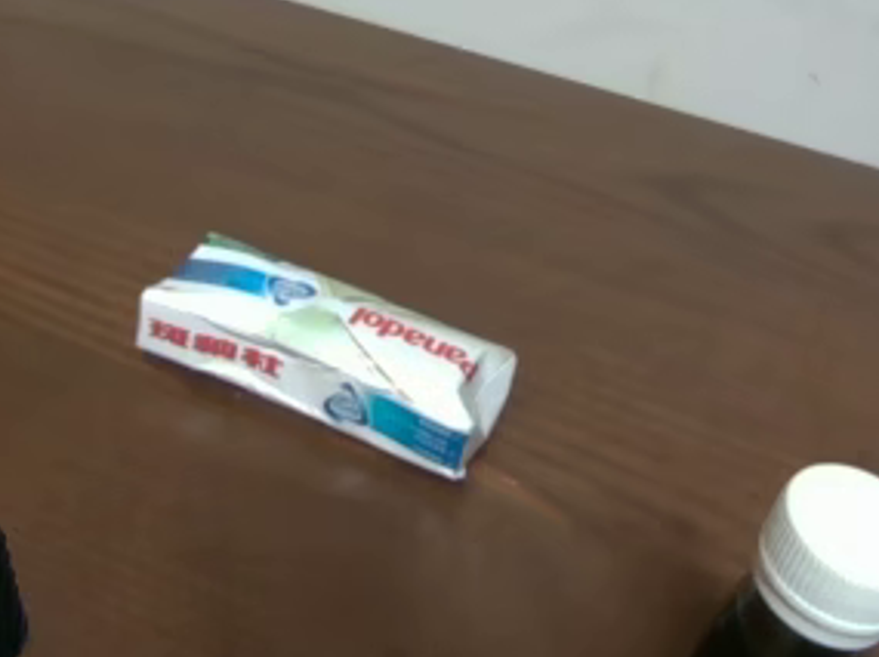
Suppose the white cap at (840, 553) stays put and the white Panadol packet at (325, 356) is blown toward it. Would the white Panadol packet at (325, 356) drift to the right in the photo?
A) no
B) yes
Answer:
B
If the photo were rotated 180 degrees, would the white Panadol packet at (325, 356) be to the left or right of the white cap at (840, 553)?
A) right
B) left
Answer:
A
